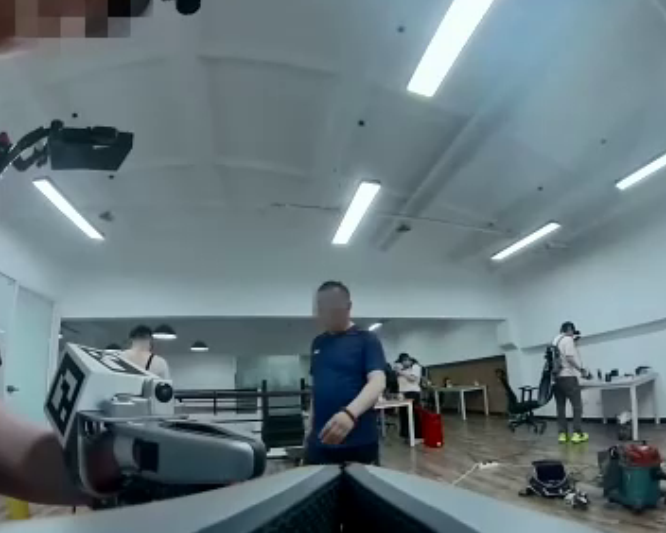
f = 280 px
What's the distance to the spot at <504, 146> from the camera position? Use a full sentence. The spot at <504, 146> appears at a camera distance of 2.97 m.
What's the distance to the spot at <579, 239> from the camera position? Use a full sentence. The spot at <579, 239> appears at a camera distance of 3.96 m.
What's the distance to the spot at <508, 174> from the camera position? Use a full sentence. The spot at <508, 174> appears at a camera distance of 3.40 m.
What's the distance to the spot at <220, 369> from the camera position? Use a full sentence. The spot at <220, 369> appears at a camera distance of 5.57 m.
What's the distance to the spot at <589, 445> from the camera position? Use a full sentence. The spot at <589, 445> appears at a camera distance of 2.32 m.
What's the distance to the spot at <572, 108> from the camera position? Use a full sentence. The spot at <572, 108> appears at a camera distance of 2.30 m.
